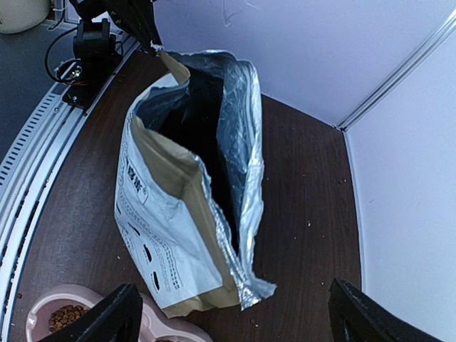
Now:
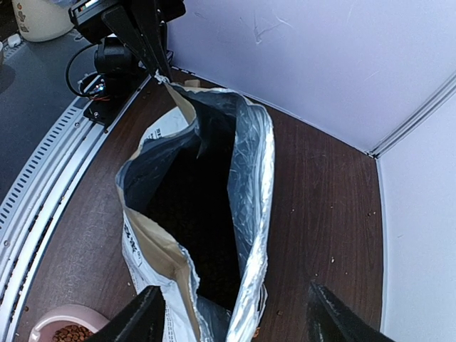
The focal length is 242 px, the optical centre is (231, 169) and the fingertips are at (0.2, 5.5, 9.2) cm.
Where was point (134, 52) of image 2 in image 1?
[128, 27]
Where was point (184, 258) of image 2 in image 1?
[196, 164]
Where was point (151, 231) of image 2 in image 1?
[167, 147]
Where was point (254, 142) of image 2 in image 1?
[241, 91]
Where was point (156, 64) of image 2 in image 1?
[150, 35]
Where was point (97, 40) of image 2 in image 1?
[89, 19]
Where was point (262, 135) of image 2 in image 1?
[249, 83]
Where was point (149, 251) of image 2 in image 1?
[163, 171]
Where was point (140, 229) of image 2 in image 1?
[155, 149]
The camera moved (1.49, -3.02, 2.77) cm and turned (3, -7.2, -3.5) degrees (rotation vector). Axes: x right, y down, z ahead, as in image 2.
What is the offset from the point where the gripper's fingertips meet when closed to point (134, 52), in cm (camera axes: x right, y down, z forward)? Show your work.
Same point in image 1: (128, 27)
Lens distortion: too large to triangulate
Depth ≈ 16.5 cm
Right of the camera ≈ -7.7 cm
Down from the camera ≈ -9.2 cm
Offset = (right, down, depth) − fingertips = (-7.7, -9.2, 16.5) − (0.2, 5.5, 9.2) = (-7.9, -14.7, 7.3) cm
Would closing now pinch that exact spot? no
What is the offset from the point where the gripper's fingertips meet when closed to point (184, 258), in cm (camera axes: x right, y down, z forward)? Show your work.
Same point in image 1: (196, 164)
Lens distortion: small
Without the rotation = (196, 164) rotated by (-3, 7.2, 3.5) degrees = (227, 175)
Shift in y = 175 − 258 = -83 px
Pixels from centre = 175 − 169 = 6 px
Depth = (focal length × move down − pixels from centre × move ahead) ÷ shift = (242 × (-3.02) − 6 × 2.77) ÷ (-83) = (-730.84 − 16.62) ÷ (-83) = -747.46 ÷ (-83) = 9.0 cm
Right of the camera ≈ -1.9 cm
Down from the camera ≈ 3.5 cm
Offset = (right, down, depth) − fingertips = (-1.9, 3.5, 9.0) − (0.2, 5.5, 9.2) = (-2.1, -2.0, -0.2) cm
Would closing now pinch that exact spot? no
